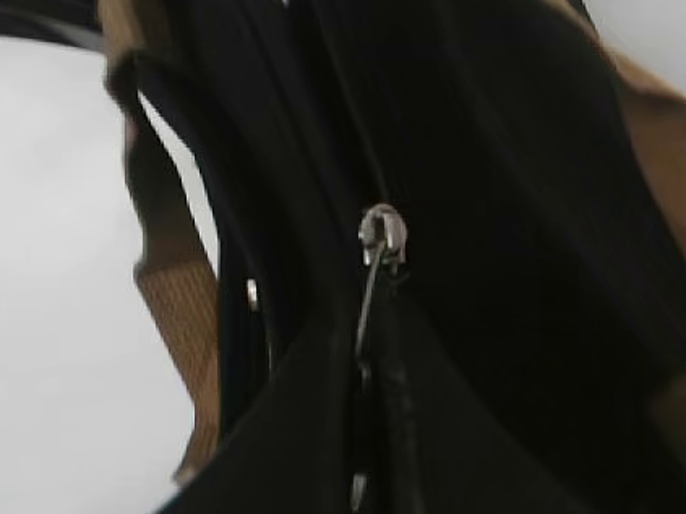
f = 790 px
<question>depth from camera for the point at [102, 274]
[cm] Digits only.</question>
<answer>36.9</answer>
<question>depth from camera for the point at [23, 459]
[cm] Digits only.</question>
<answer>36.7</answer>
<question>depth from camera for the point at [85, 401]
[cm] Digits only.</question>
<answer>36.1</answer>
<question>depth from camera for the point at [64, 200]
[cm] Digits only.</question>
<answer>38.4</answer>
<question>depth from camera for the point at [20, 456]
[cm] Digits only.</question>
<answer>36.8</answer>
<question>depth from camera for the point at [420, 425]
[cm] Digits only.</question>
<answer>8.5</answer>
